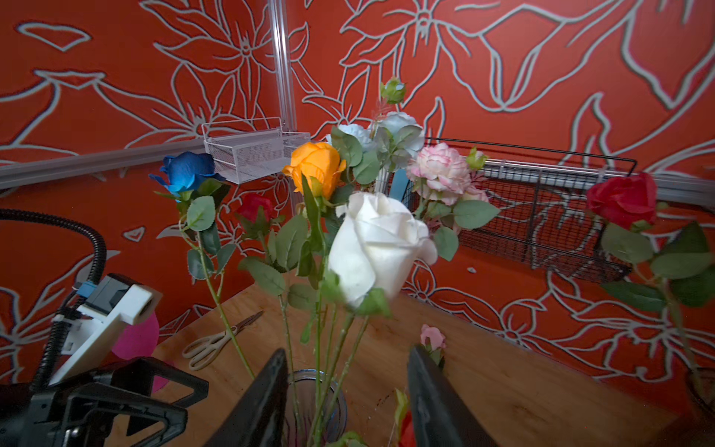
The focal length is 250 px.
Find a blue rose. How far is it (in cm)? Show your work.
Location: (190, 168)
Edge pixels: (181, 154), (190, 190)
Span in pixels = √((190 - 181)² + (190 - 154)²) = 37 px
Real span ≈ 3.8 cm
Depth = focal length · real span / span in pixels = 250 · 3.8 / 37 = 25.7 cm
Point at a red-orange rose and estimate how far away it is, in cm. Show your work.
Location: (622, 199)
Edge pixels: (618, 177), (627, 229)
Span in pixels = √((627 - 618)² + (229 - 177)²) = 53 px
Real span ≈ 5.6 cm
Depth = focal length · real span / span in pixels = 250 · 5.6 / 53 = 26.4 cm
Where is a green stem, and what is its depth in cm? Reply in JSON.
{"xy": [202, 258], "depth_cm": 27.2}
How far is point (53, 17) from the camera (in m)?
0.430
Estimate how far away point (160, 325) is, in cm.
67.5
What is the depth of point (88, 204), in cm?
51.4
